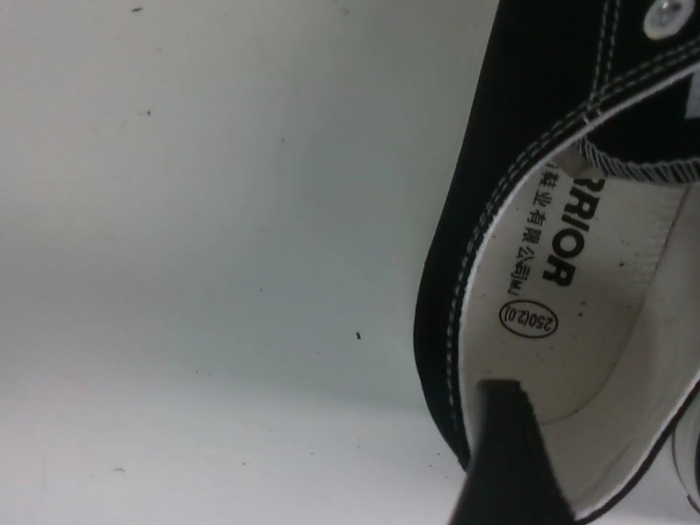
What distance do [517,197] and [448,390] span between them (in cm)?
6.1

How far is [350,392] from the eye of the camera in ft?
0.717

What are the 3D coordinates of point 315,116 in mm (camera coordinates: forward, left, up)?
(206, 11, 45)

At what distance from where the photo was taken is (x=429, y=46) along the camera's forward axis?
0.653 ft

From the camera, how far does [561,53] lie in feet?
0.470

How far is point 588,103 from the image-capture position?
0.132 m

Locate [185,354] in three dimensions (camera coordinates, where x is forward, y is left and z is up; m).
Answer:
(0.222, 0.055, -0.031)

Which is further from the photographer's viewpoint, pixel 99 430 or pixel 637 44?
pixel 99 430

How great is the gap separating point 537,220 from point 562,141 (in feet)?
0.178

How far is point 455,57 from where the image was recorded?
7.82 inches

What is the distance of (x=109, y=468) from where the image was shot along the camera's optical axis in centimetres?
23.2

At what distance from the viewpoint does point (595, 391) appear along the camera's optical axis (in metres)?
0.194

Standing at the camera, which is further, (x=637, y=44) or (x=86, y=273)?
(x=86, y=273)

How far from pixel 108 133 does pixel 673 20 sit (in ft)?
0.543

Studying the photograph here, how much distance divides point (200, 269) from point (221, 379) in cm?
3.8

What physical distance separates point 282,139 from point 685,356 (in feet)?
0.428

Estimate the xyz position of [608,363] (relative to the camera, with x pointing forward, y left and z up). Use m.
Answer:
(0.193, -0.076, -0.030)

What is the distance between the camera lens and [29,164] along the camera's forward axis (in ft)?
0.716

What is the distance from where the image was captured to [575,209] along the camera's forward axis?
0.607 ft

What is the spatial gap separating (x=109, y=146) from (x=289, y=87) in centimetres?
6.2

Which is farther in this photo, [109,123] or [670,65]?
[109,123]
